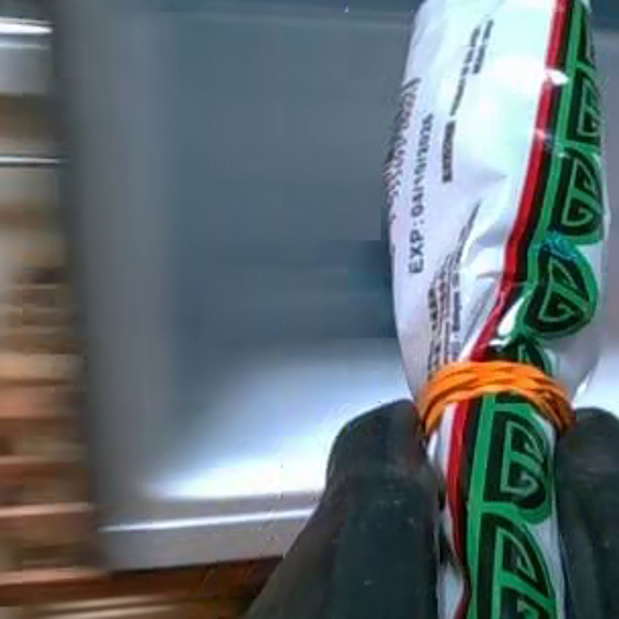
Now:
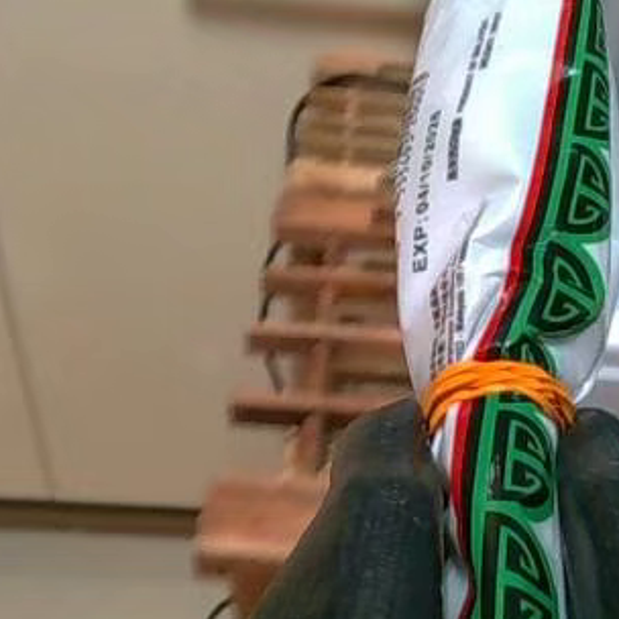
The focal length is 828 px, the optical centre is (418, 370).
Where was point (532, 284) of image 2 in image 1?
moved
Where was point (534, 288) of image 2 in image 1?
moved
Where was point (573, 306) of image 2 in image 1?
on the gripper
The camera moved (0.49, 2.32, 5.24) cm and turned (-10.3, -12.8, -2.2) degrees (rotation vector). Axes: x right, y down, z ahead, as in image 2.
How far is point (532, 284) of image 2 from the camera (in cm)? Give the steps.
Match in image 1: it moved, so can't triangulate
Estimated depth ≈ 9.5 cm
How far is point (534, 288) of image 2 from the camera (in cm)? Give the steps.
Match in image 1: it moved, so can't triangulate
Estimated depth ≈ 9.5 cm
